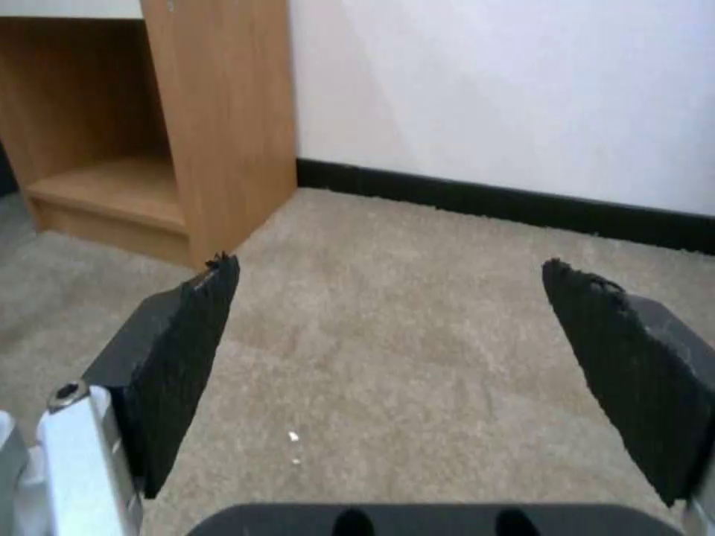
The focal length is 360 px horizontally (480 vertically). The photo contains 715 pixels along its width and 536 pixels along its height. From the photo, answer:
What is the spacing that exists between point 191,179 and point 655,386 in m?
0.560

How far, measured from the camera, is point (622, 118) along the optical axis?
581 millimetres

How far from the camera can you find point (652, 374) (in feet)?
0.266

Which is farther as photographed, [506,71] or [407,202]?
[407,202]

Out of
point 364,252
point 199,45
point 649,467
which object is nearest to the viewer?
point 649,467

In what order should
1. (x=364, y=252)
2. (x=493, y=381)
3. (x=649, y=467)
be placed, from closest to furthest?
(x=649, y=467) < (x=493, y=381) < (x=364, y=252)

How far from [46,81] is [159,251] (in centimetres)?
34.2

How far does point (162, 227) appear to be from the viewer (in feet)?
1.892

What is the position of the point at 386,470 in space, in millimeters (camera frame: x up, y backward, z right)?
(-144, -346, 27)

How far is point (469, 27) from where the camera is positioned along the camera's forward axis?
0.608m

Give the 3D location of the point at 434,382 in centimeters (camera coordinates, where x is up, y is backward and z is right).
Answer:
(-9.9, -42.3, 8.9)

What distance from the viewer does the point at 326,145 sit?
794 millimetres

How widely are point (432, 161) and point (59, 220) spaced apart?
2.359 ft

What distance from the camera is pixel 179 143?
1.657 feet

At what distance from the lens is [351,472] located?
34.5 cm

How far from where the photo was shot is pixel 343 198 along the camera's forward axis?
79.3cm

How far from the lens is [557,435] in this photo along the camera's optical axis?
36.9cm

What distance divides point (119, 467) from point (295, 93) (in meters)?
0.771

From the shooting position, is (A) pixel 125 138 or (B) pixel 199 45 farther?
(A) pixel 125 138

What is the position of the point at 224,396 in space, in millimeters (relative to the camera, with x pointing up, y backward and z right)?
(-108, -408, -151)

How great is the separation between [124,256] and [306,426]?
0.455m

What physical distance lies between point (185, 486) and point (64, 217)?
22.06 inches

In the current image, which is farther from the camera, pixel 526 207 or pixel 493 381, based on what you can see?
pixel 526 207
